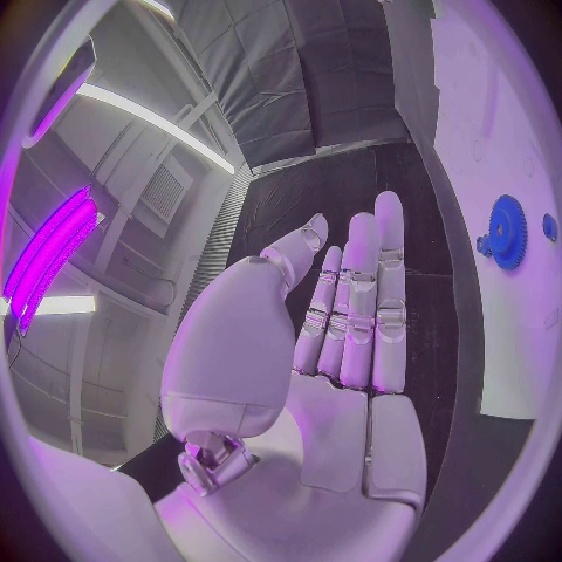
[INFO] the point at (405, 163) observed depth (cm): 74
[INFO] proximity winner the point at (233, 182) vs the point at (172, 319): point at (172, 319)
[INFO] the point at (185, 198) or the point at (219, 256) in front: point at (219, 256)
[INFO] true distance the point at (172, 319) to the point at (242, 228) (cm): 99
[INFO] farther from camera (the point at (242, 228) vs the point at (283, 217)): point at (242, 228)
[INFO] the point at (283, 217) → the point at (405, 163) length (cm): 88
